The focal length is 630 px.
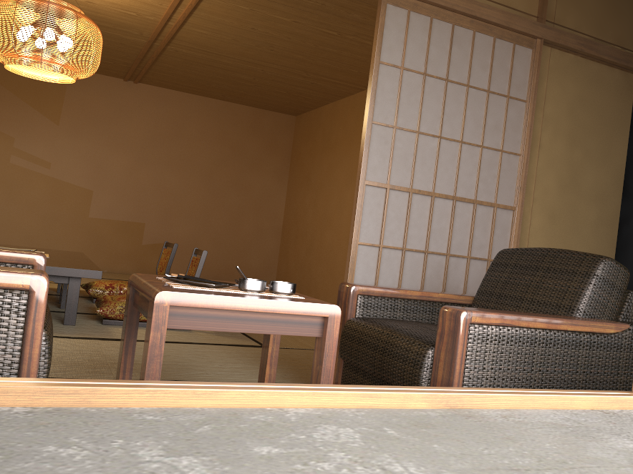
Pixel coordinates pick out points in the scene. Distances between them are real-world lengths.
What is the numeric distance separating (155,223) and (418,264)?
5.49 metres

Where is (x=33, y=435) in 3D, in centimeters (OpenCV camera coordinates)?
(-37, 26, 84)

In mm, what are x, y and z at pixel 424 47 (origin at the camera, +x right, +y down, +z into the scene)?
(735, -1293, 4313)

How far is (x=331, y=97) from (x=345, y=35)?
7.64 feet

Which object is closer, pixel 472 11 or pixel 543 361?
pixel 543 361

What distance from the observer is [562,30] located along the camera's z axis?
3468 millimetres

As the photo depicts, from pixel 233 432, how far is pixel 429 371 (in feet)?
3.80

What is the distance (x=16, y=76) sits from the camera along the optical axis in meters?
7.80

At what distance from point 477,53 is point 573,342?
10.0 ft

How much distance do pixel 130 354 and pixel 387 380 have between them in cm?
86

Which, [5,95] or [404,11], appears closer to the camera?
[404,11]

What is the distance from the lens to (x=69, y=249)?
8.09 m

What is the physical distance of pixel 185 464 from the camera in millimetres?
795

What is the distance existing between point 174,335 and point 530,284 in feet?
7.65

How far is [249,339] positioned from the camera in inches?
164

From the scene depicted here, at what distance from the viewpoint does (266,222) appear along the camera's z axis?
9.10 meters

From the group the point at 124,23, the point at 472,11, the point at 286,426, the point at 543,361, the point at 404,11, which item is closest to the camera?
the point at 286,426

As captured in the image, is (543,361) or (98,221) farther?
(98,221)

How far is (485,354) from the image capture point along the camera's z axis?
1.92 metres

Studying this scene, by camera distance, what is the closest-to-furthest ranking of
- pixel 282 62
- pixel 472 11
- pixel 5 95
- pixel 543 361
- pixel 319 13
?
pixel 543 361 < pixel 472 11 < pixel 319 13 < pixel 282 62 < pixel 5 95

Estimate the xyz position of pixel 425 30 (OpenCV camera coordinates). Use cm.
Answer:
(71, -135, 413)

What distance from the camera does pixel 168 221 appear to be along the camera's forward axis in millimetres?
8562

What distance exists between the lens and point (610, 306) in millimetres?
2292
